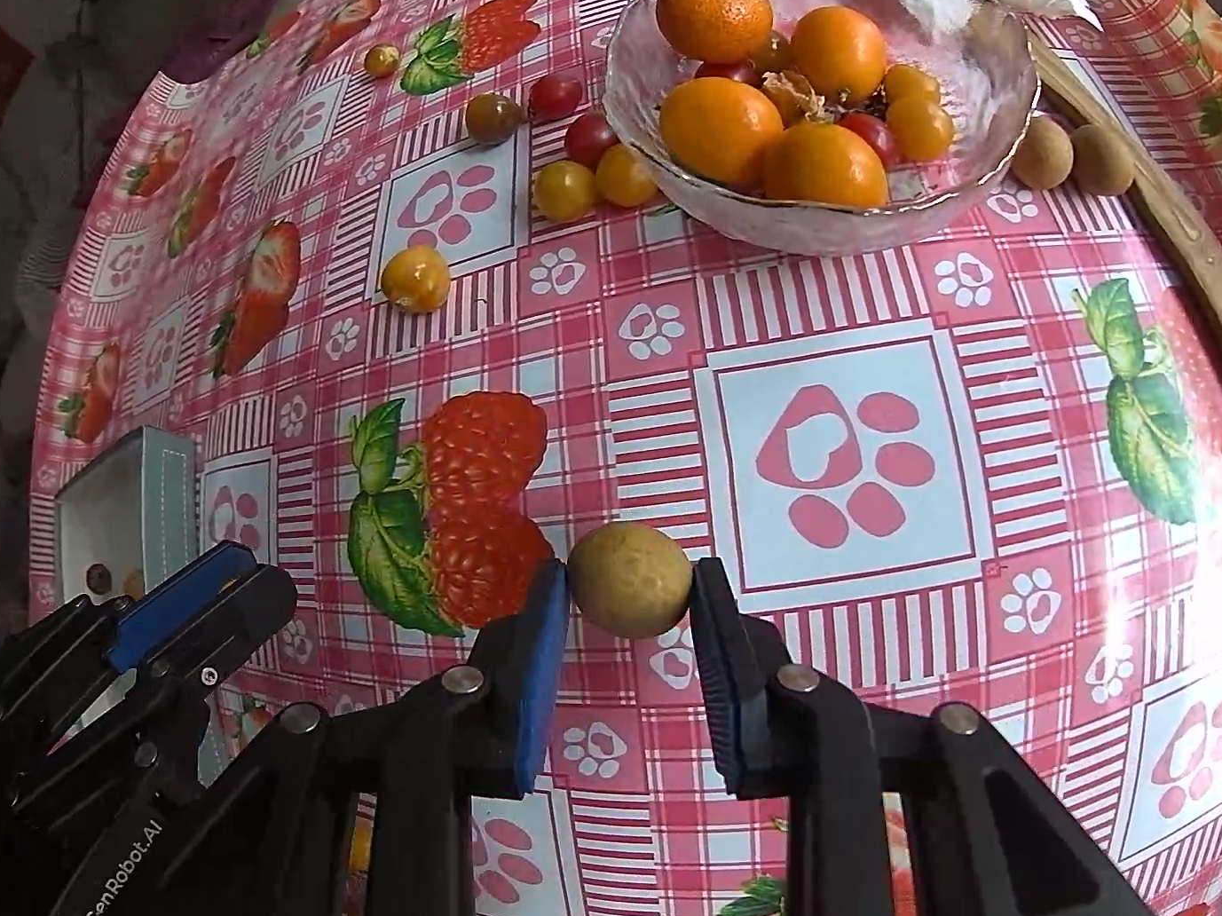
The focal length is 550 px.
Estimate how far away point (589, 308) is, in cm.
16.7
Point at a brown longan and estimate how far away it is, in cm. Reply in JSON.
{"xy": [630, 581], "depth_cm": 10.7}
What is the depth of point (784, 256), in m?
0.15
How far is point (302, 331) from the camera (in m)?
0.21
